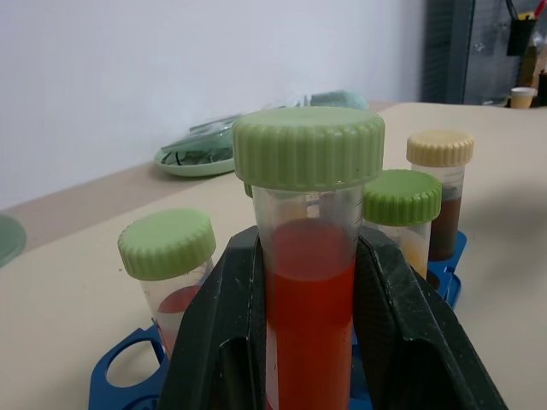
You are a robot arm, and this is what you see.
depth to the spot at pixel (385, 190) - 13.1 centimetres.
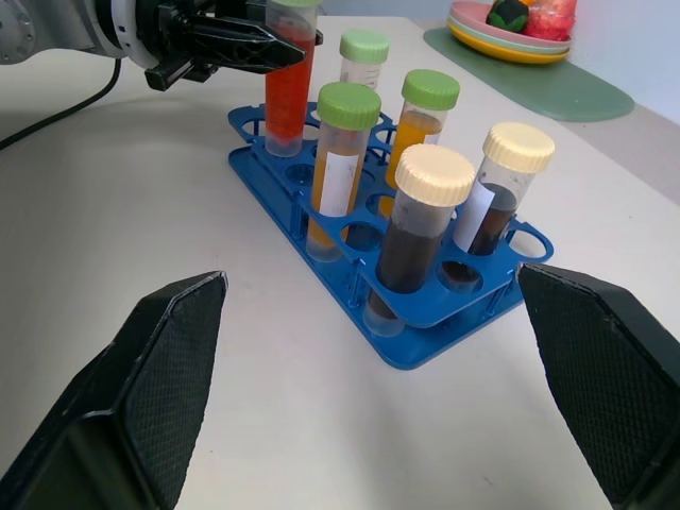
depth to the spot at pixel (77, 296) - 24.8 centimetres.
